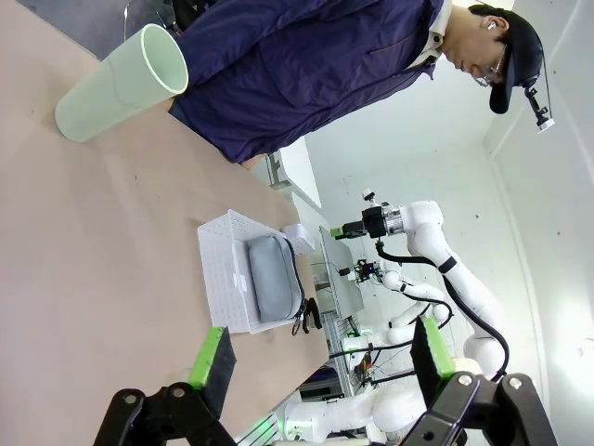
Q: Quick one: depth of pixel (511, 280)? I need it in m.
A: 2.997 m.
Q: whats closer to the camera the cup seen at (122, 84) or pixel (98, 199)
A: The cup seen at (122, 84).
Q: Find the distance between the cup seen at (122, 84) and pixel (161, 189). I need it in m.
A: 0.247 m.
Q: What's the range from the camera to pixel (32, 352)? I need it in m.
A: 0.233 m.
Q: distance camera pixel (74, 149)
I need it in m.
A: 0.347 m.
